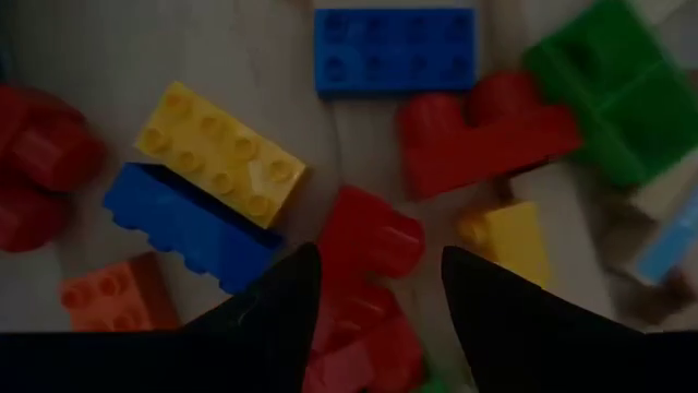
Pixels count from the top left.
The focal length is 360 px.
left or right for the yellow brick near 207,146 Left.
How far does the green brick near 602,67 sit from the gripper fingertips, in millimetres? 110 mm.
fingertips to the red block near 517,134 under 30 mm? No.
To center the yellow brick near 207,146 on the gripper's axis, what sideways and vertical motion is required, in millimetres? Left 68 mm and up 25 mm.
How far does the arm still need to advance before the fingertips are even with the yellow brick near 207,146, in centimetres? 4.4 cm.
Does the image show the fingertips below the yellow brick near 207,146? Yes.
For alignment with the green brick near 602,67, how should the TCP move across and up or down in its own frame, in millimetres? Right 83 mm and up 56 mm.
